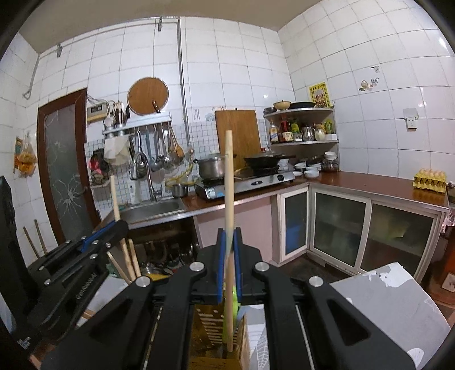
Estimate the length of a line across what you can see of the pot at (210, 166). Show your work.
Actual size ≈ 16.7 cm
Edges: (207, 156), (215, 179)
Apparent size = √((215 - 207)² + (179 - 156)²) = 24 px
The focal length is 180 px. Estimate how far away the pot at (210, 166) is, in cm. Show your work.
Distance from the camera = focal length · actual size / apparent size = 180 · 16.7 / 24 = 125.2 cm
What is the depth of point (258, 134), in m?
1.692
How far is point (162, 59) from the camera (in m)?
1.244
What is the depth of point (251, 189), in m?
1.157
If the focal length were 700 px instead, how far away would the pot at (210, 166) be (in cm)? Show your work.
Distance from the camera = focal length · actual size / apparent size = 700 · 16.7 / 24 = 487.1 cm
